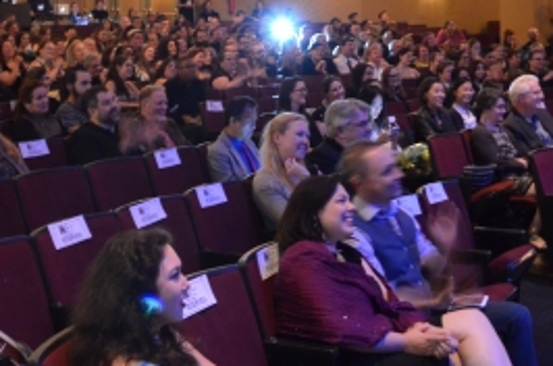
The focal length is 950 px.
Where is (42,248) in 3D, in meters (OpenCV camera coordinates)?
(-0.74, 0.21, 2.98)

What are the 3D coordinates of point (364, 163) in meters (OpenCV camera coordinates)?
(0.29, -0.07, 3.14)

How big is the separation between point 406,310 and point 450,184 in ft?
4.45

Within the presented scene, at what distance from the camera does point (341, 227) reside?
9.11 feet

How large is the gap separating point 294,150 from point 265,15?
14253 millimetres

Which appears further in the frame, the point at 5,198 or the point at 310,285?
the point at 5,198

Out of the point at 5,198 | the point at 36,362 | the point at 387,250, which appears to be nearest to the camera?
the point at 36,362

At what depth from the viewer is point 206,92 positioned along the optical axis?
8.11 m

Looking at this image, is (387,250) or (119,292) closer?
(119,292)

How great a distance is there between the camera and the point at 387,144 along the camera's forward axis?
10.6ft

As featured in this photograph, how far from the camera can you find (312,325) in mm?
2680

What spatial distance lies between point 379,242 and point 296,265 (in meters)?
0.52

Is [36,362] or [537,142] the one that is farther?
[537,142]

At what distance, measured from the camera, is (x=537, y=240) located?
201 inches

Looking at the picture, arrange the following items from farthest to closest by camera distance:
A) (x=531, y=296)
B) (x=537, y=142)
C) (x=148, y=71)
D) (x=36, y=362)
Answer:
(x=148, y=71)
(x=537, y=142)
(x=531, y=296)
(x=36, y=362)

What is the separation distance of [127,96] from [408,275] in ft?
16.1

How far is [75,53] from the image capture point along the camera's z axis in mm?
8439

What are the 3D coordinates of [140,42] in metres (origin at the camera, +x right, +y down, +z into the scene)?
(-1.49, -1.54, 10.28)

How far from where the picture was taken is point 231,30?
49.3 ft

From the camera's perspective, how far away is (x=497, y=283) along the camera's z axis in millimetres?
3660

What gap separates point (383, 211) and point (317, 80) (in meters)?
6.05

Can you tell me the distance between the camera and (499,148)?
579 centimetres

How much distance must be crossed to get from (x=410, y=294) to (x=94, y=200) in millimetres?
1685
